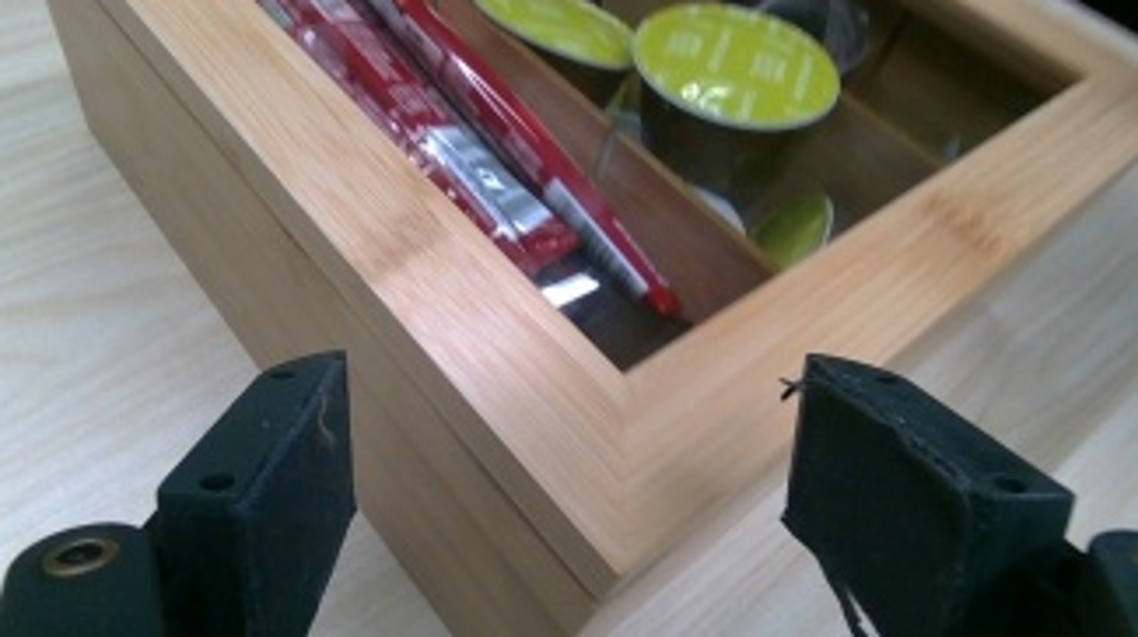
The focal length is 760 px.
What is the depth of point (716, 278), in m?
0.164
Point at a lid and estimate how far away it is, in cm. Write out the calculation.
Location: (730, 61)
Edges: (636, 42), (837, 92)
Apparent size = √((837 - 636)² + (92 - 42)²) = 207 px
True size ≈ 5.2 cm
Distance = focal length × true size / apparent size = 760 × 5.2 / 207 = 19.1 cm
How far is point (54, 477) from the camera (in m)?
0.184
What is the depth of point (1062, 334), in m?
0.274
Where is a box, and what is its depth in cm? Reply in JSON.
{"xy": [551, 460], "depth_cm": 11.2}
